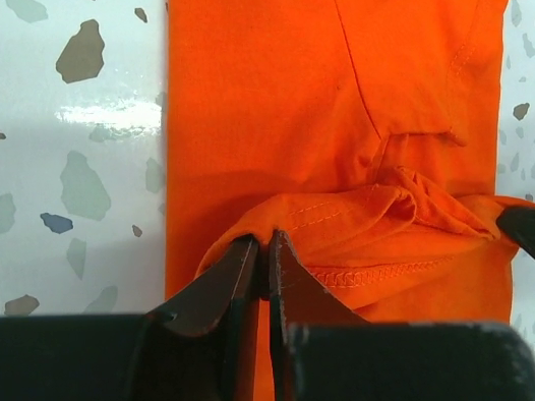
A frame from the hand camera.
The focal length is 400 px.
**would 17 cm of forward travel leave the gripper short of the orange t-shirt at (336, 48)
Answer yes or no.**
no

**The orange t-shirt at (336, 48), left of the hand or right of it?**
right

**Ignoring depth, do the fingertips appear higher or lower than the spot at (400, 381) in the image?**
higher

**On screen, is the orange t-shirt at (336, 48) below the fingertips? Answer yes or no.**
no

